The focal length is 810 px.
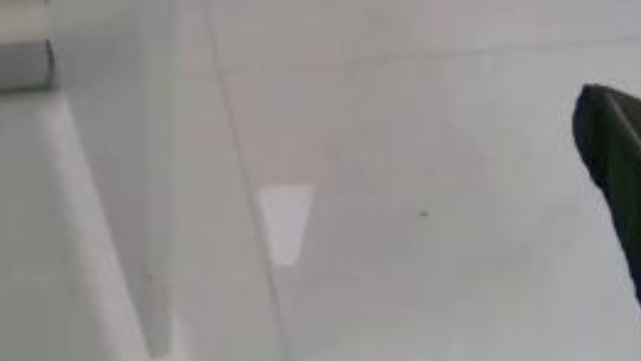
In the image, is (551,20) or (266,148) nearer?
(266,148)

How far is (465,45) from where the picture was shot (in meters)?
1.11

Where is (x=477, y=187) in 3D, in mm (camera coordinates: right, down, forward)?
(180, 8, 970)

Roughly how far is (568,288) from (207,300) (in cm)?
38.9

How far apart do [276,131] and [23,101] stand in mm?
303

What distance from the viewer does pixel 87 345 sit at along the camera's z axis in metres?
0.76

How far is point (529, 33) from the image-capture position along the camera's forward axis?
3.774ft

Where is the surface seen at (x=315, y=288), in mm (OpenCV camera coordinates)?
(-7, 112, 852)

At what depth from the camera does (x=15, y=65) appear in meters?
0.88

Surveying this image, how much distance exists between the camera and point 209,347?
0.79 metres

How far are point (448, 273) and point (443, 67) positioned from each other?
12.34 inches

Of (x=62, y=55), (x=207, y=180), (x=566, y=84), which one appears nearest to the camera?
(x=62, y=55)

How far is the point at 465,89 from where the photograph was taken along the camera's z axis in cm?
106.3

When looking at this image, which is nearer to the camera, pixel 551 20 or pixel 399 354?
pixel 399 354

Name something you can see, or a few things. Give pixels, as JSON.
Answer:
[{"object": "open door", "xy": [111, 6]}]

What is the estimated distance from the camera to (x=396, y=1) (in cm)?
114.4

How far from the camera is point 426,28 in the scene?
1122mm

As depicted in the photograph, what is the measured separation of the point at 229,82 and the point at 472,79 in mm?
319
